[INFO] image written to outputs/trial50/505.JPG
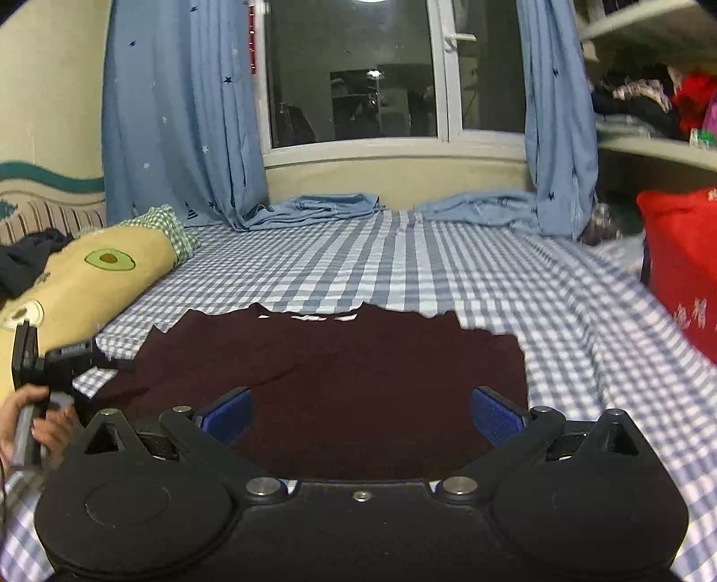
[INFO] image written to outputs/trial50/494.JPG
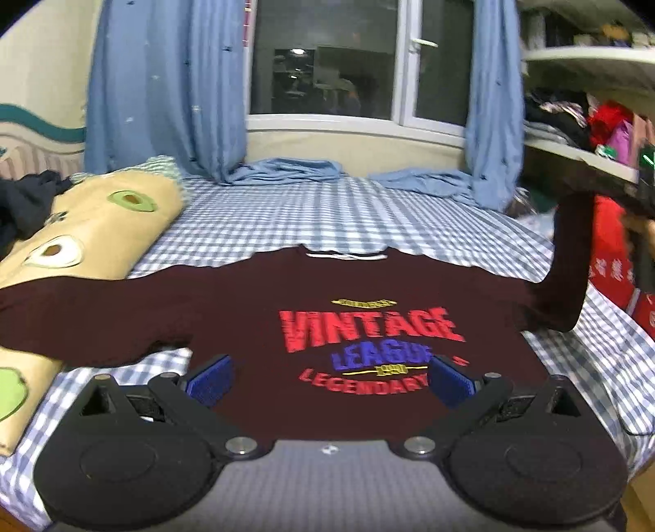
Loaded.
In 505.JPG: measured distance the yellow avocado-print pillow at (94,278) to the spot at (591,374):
1022mm
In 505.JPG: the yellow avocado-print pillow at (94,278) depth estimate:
622mm
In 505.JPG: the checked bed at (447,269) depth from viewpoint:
777mm
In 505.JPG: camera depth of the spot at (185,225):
1417mm
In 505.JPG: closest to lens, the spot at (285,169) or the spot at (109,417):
the spot at (109,417)
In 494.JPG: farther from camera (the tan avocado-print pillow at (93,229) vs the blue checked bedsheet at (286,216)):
the blue checked bedsheet
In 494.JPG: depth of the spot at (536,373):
306mm
